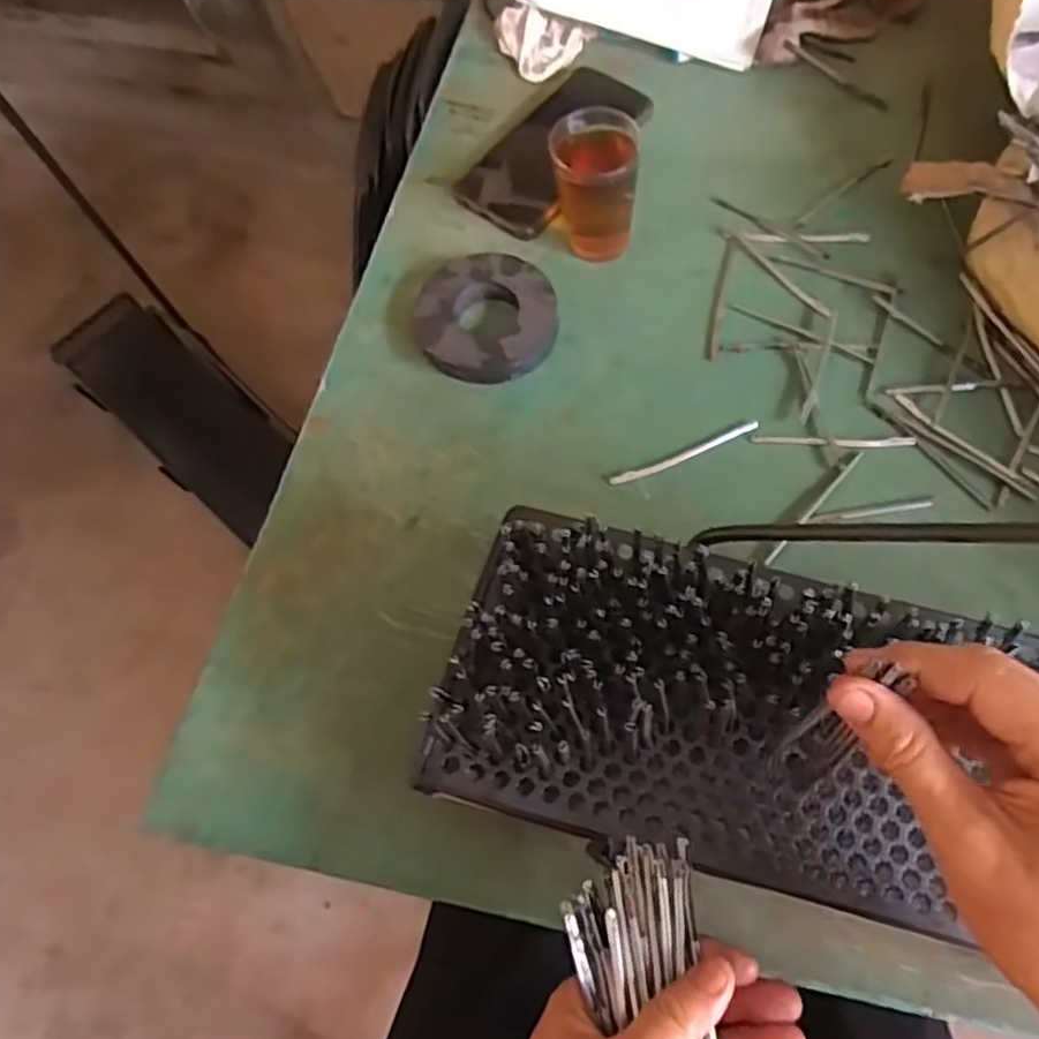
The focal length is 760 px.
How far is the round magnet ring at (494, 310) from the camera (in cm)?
52.2
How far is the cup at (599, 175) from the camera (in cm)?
51.4
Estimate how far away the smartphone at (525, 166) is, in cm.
58.2
